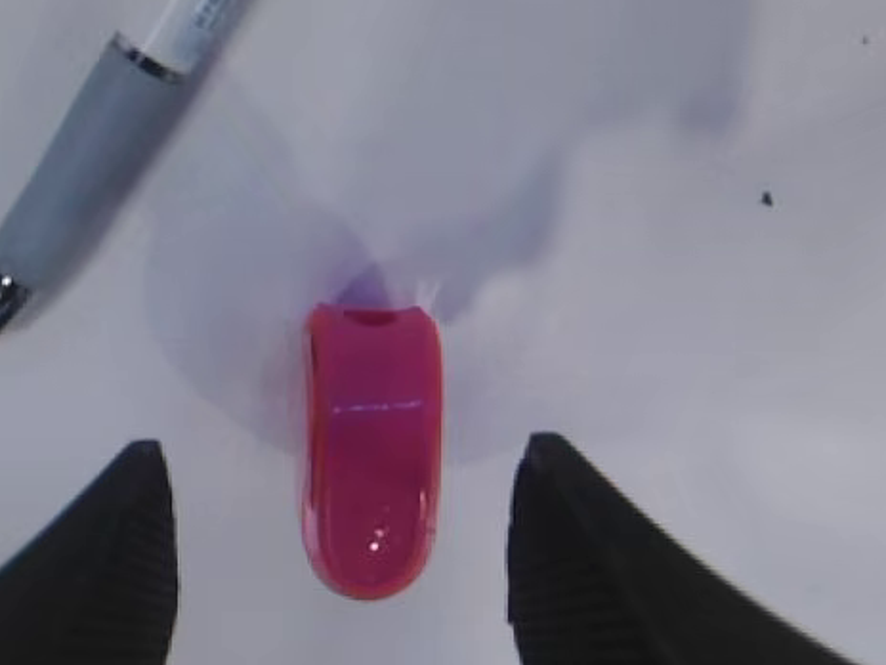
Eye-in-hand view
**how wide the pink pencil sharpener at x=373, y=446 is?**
Around 18 millimeters across.

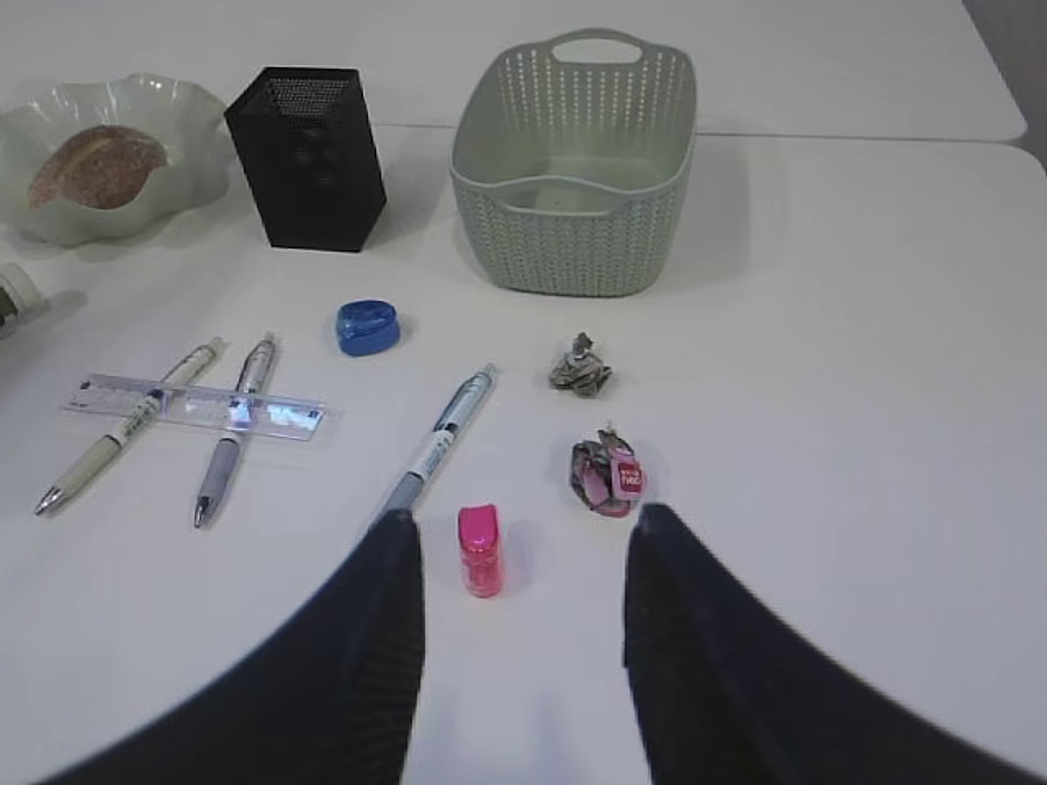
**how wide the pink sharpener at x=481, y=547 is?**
Around 18 millimeters across.

